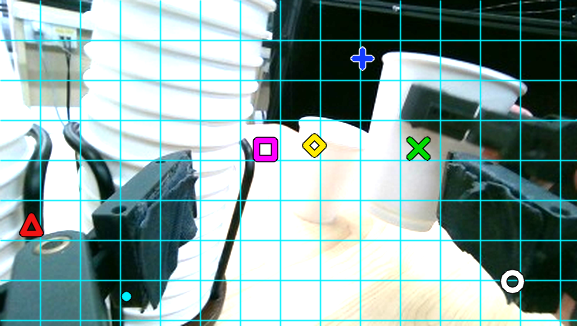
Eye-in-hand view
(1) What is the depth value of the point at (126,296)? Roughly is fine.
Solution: About 7 centimetres.
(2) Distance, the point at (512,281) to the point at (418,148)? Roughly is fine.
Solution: About 13 centimetres.
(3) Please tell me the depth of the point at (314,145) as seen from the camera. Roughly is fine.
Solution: About 33 centimetres.
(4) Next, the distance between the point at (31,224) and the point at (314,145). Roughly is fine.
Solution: About 25 centimetres.
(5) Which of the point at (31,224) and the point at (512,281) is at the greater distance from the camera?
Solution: The point at (31,224).
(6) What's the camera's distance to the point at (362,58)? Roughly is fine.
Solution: About 129 centimetres.
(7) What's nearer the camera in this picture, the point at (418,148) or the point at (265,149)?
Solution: The point at (418,148).
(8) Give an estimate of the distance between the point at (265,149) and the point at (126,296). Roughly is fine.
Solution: About 49 centimetres.
